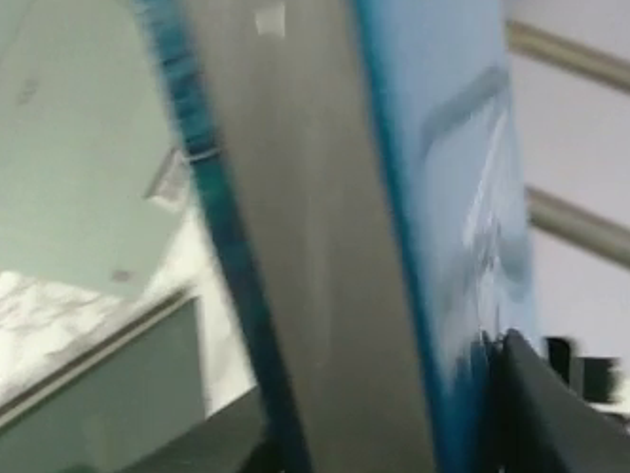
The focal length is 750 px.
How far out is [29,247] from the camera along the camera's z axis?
0.369 m

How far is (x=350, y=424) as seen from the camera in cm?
8.3

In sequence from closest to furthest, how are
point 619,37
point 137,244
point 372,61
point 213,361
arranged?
point 372,61, point 137,244, point 213,361, point 619,37

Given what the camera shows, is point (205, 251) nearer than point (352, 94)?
No

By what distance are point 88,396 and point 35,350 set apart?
4.7cm

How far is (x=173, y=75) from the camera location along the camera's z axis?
0.233ft

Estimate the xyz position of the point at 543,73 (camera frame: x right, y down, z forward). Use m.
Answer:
(0.240, -0.172, 0.760)

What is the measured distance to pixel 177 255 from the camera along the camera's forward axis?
1.639ft

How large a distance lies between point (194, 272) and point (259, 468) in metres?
0.444

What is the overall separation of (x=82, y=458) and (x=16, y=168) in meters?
0.208

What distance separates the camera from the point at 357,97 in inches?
2.79

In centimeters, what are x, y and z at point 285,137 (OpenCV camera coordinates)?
(-0.3, -0.9, 7.2)

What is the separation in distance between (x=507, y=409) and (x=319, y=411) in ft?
0.148

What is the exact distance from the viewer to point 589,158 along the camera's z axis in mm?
732

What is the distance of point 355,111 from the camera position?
7.1 centimetres

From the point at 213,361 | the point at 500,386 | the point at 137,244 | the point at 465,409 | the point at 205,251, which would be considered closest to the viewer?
the point at 465,409

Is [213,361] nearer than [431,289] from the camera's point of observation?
No

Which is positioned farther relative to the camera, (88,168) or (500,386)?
(88,168)

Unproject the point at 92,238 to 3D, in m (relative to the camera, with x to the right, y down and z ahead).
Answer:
(-0.113, 0.001, 0.400)

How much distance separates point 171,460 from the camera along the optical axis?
89 mm

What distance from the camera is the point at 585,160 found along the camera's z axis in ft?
2.406

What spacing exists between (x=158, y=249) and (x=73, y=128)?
10.8 centimetres
